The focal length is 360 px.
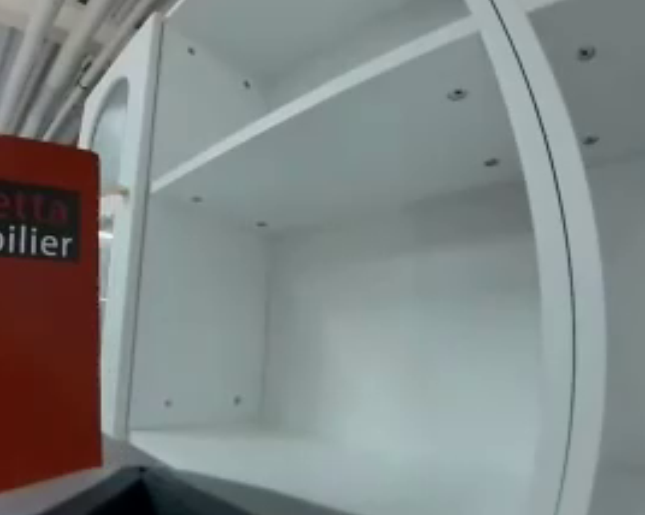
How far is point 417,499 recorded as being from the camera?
29.0 centimetres

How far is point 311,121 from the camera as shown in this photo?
1.065ft

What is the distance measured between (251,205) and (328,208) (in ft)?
0.34

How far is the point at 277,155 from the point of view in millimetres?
376

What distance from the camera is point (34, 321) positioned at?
17.3cm

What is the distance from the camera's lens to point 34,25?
941 mm

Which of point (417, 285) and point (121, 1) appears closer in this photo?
point (417, 285)

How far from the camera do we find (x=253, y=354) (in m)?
0.56

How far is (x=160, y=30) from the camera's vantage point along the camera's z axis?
502mm

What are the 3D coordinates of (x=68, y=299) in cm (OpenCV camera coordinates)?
(-16.3, 2.6, 19.7)

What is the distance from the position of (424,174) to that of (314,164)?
4.94 inches

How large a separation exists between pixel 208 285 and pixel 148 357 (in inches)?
5.49

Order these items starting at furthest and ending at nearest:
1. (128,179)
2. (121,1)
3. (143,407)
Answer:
(121,1) → (128,179) → (143,407)

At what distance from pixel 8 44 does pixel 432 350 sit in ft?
7.45

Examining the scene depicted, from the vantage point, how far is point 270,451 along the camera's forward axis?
1.279 ft

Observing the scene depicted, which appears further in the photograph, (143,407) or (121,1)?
(121,1)

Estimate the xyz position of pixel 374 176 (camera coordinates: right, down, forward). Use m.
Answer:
(0.060, -0.090, 0.435)

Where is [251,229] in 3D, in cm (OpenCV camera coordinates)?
(-11.0, -4.6, 58.5)

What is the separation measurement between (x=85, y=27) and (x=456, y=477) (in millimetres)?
1591

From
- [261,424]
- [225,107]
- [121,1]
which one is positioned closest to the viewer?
[261,424]

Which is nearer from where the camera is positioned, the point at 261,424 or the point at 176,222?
the point at 176,222

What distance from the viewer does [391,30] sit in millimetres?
562

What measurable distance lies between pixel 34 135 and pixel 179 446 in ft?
6.68
